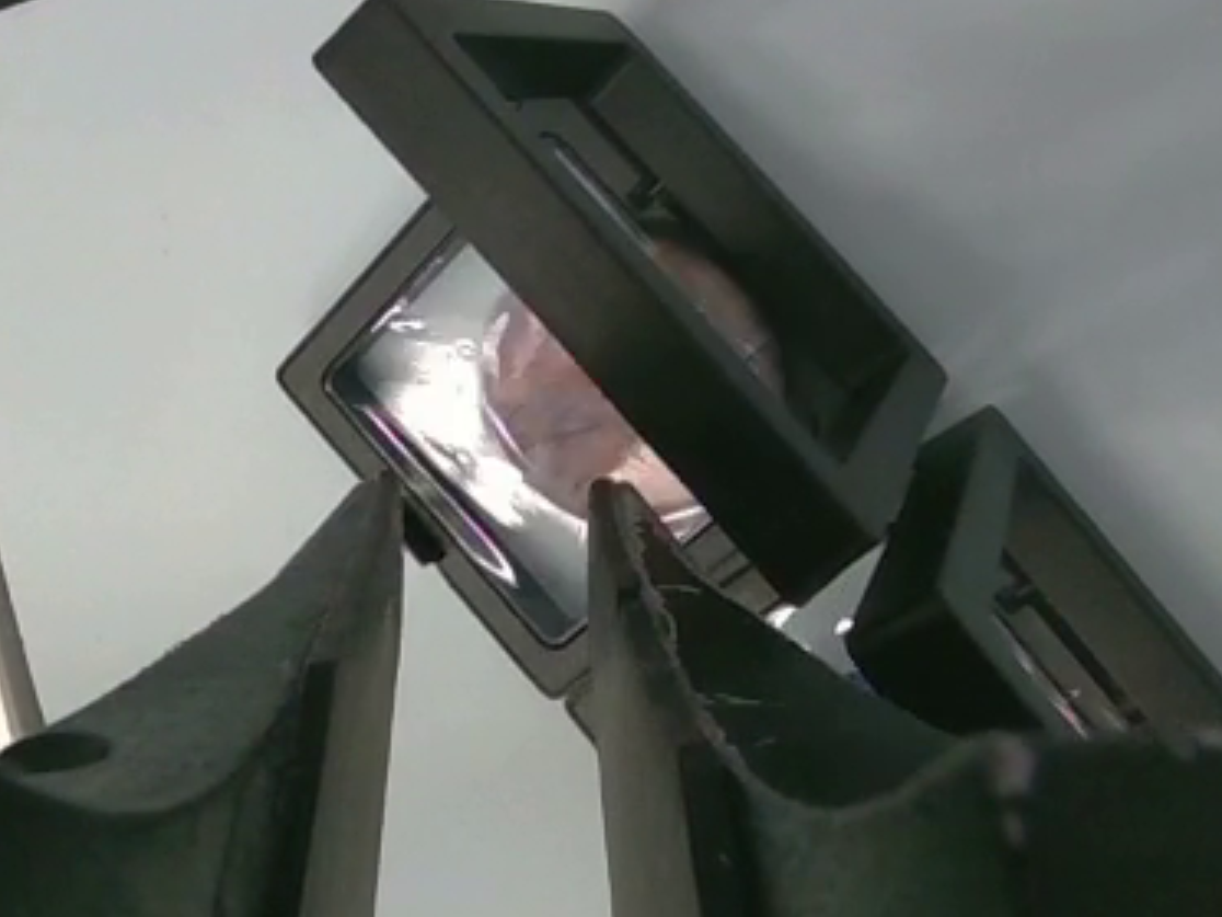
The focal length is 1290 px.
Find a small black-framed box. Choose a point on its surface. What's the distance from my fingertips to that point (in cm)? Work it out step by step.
Where the fingertips would meet: pixel (491, 515), depth ≈ 14.9 cm
Small black-framed box: pixel (629, 323), depth ≈ 11.5 cm
Forward = object depth − fingertip depth = 11.5 − 14.9 = -3.4 cm
Right of the fingertips ≈ 1.3 cm
Down from the fingertips ≈ -2.1 cm
Total distance = √(forward² + right² + down²) = √((-3.4)² + 1.3² + (-2.1)²) = 4.2 cm
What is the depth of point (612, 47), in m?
0.170
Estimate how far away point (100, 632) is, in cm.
25.3
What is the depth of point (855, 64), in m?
0.173
